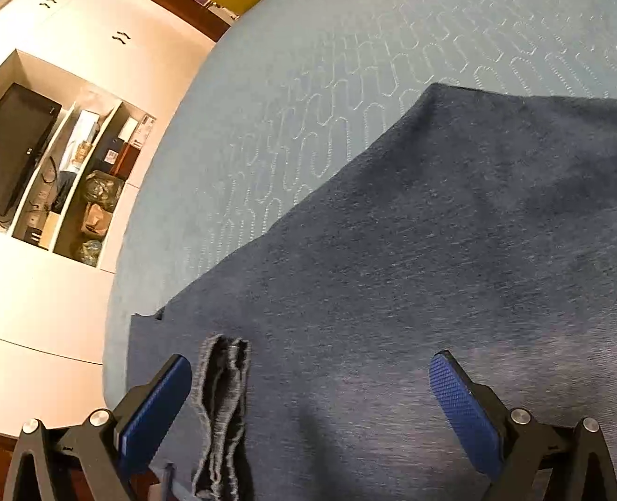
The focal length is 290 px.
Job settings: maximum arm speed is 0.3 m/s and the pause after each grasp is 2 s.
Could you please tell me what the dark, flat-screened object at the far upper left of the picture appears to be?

A television or monitor

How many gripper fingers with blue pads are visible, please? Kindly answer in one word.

Two

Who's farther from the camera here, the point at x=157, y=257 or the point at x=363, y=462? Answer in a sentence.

Depth comparison of the point at x=157, y=257 and the point at x=363, y=462: the farther is the point at x=157, y=257.

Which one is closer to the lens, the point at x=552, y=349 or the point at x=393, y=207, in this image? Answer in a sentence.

Between the point at x=393, y=207 and the point at x=552, y=349, the nearer to the camera turns out to be the point at x=552, y=349.

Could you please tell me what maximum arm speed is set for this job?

0.3 m/s

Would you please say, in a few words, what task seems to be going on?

Handling or folding a dark cloth

